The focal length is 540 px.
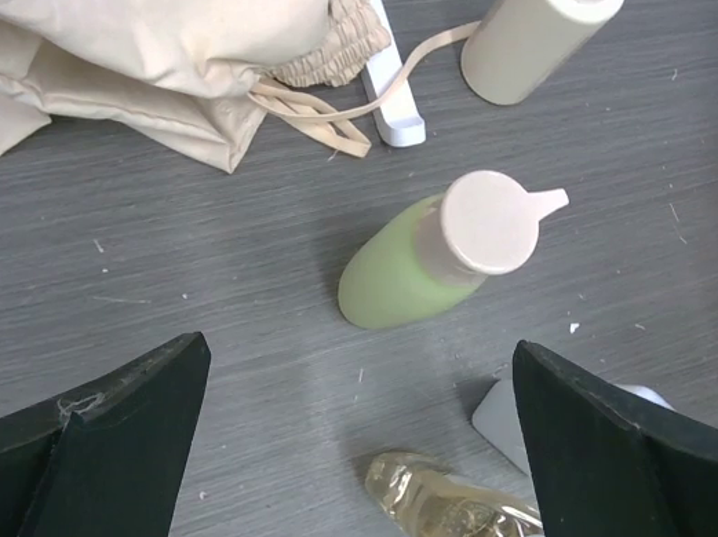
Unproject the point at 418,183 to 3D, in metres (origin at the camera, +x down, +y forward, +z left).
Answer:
(-0.068, 0.436, -0.048)

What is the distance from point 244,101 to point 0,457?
360 mm

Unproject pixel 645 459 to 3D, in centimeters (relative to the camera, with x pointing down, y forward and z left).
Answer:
(2.9, 8.0, -4.3)

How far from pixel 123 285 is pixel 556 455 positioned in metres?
0.33

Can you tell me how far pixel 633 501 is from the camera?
8.3 centimetres

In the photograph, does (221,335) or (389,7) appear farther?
(389,7)

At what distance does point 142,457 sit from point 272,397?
28.4cm

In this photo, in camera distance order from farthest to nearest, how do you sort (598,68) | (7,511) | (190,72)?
(598,68), (190,72), (7,511)

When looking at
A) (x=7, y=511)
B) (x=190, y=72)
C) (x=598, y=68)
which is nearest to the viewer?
(x=7, y=511)

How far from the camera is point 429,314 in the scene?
0.32m

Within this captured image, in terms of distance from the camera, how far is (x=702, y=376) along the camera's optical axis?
463 millimetres

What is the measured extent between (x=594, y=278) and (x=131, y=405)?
431mm

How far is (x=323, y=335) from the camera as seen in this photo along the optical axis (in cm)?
39.8

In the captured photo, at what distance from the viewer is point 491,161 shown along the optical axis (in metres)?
0.45

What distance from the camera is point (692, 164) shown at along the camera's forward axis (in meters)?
0.50

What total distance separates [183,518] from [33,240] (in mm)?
214

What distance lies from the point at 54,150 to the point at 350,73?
8.65 inches

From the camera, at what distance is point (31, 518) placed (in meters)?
0.07

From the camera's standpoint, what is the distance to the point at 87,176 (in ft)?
1.25

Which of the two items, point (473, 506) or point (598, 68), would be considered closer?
point (473, 506)

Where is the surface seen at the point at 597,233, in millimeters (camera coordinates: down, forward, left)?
(-30, 464, -206)

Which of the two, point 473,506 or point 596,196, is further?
point 596,196

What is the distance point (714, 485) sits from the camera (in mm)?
64
